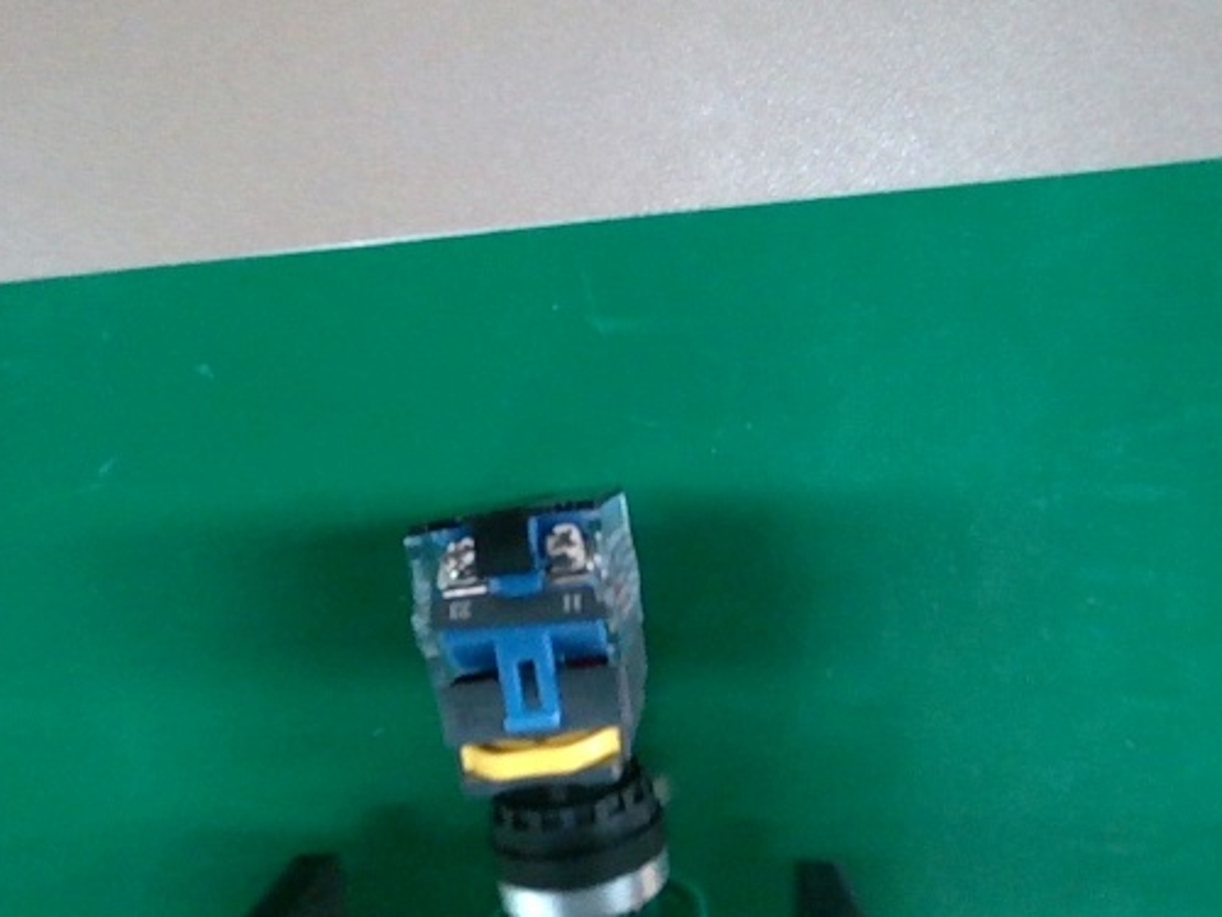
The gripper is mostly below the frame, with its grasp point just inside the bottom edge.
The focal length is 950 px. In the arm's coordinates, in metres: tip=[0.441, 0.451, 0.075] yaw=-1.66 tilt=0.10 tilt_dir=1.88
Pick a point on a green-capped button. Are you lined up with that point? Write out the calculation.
Green-capped button: at (531, 676)
Where the gripper would land: (574, 898)
Error right in the image: about -0.003 m
Error up in the image: about 0.045 m
Image right, in the arm's axes = (cos(yaw), sin(yaw)) = (cos(-1.66), sin(-1.66)) = (-0.089, -0.996)
Image up, in the arm's axes = (-sin(yaw), cos(yaw)) = (0.996, -0.089)
Move = error right * image right + error up * image up = -0.003 * (-0.089, -0.996) + 0.045 * (0.996, -0.089) = (0.045, -0.001) m
Goal = tip + move = (0.441, 0.451) + (0.045, -0.001) = (0.486, 0.450) m
Distance to move = sqrt(0.045^2 + (-0.001)^2) = 0.045 m
Lined up (within 0.02 m)? 0.045 >= 0.02, so no
